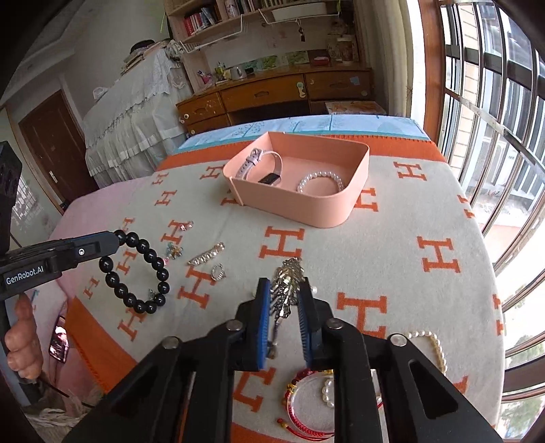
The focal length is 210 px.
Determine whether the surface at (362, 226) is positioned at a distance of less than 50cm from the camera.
Yep.

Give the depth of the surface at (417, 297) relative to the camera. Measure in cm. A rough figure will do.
Around 16cm.

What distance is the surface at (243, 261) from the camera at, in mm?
Approximately 228mm.

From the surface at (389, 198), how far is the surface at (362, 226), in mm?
My estimate is 63mm.

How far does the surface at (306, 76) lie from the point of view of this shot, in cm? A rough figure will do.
Roughly 85cm.

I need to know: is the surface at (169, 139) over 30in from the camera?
Yep.

